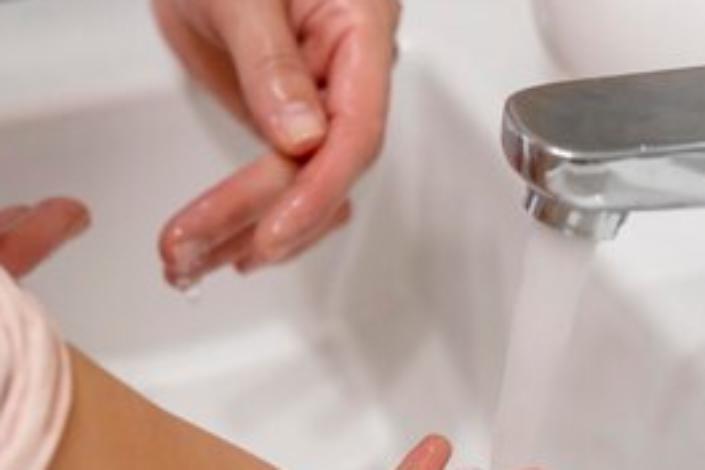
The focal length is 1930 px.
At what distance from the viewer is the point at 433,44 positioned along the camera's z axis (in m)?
0.75

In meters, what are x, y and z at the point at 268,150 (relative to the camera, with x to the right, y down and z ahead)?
(-0.03, -0.03, 0.72)

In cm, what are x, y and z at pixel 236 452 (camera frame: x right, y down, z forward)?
(-3, 5, 48)

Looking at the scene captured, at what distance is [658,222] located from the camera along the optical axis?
0.64 metres

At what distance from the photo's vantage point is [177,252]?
672mm

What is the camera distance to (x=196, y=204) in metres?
0.67

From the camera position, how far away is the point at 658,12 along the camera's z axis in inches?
24.5

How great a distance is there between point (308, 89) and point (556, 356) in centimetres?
19

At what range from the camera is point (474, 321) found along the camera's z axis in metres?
0.73

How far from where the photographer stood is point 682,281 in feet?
2.00

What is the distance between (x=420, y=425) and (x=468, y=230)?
8 centimetres

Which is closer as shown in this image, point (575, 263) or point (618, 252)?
point (575, 263)

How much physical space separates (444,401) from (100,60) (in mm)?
188

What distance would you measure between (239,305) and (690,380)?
0.25 meters

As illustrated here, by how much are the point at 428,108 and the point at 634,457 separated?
0.19m

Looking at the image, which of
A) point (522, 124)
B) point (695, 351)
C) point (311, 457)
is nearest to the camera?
point (522, 124)

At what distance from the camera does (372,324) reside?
2.58 ft

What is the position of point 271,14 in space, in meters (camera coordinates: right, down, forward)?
(-0.03, -0.08, 0.71)

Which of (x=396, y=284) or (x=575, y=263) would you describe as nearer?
(x=575, y=263)

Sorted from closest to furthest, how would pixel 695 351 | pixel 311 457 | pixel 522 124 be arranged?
pixel 522 124 → pixel 695 351 → pixel 311 457

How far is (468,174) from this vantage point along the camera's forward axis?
2.36 feet

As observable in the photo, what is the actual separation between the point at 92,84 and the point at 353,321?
145 mm
